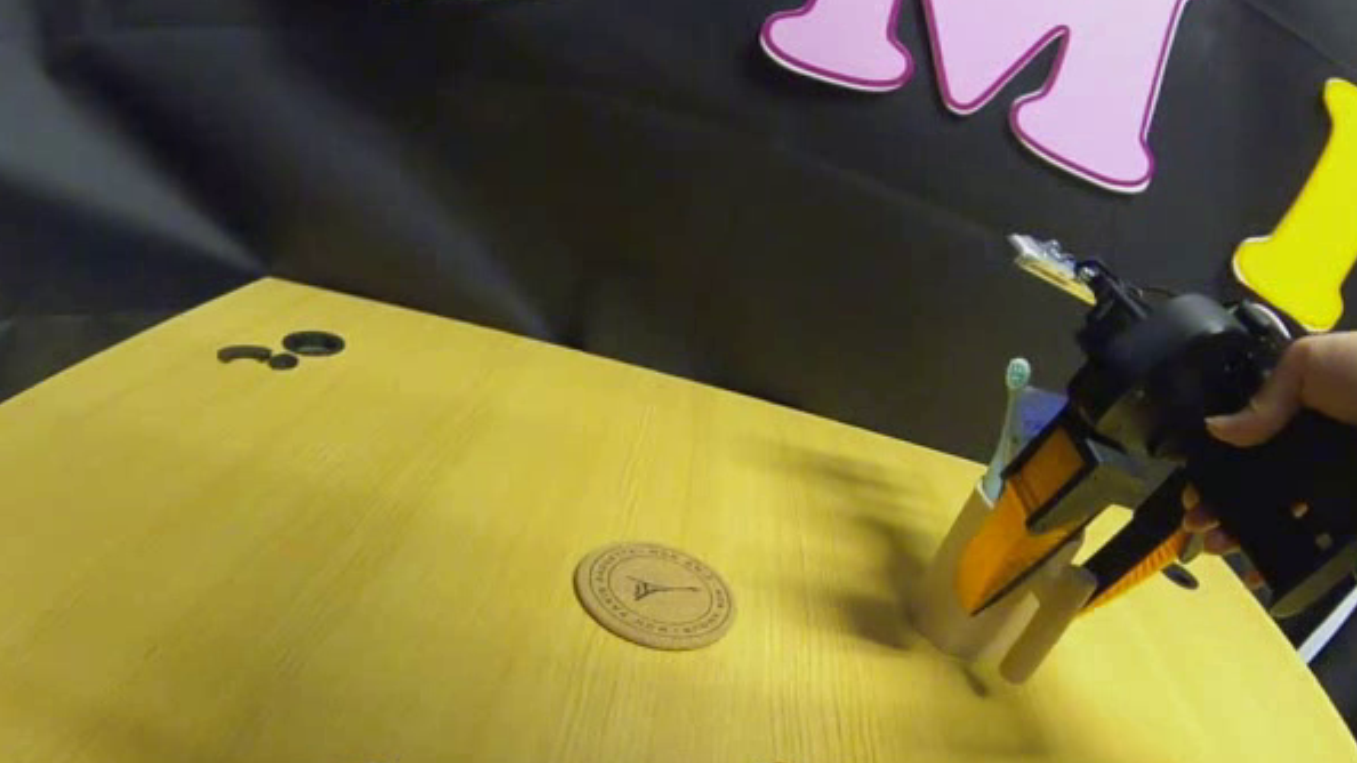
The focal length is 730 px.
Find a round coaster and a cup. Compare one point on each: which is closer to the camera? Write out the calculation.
Round coaster: at (654, 597), depth ~ 37.8 cm
Cup: at (978, 608), depth ~ 33.4 cm
Depths: 33.4 < 37.8
Closer: cup
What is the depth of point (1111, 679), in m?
0.365
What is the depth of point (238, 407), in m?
0.450
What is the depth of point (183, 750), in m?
0.225
